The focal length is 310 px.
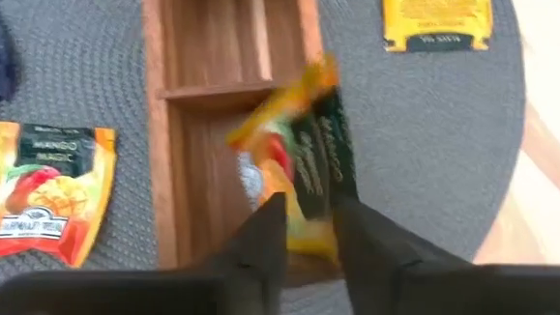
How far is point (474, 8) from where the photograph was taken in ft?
0.617

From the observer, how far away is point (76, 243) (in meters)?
0.163

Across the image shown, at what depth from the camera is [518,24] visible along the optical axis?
197 mm

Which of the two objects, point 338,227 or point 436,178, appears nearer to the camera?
point 338,227

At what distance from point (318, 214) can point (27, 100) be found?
0.591ft

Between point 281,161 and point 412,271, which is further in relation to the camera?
point 281,161

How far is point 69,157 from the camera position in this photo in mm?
175

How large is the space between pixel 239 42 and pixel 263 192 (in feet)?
0.306

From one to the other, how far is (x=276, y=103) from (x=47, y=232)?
133 mm

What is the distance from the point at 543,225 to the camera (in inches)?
7.25

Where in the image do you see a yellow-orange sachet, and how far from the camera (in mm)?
[296, 160], 126 mm

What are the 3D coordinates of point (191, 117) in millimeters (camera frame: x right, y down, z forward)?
(-46, -21, 164)

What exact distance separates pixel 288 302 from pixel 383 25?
17.4 cm

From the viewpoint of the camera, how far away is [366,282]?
0.078 m

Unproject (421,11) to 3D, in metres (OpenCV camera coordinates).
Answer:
(0.087, -0.090, 0.188)

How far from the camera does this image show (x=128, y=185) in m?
0.177

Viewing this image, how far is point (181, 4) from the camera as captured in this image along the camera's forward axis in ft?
0.558

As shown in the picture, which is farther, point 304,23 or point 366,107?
point 366,107
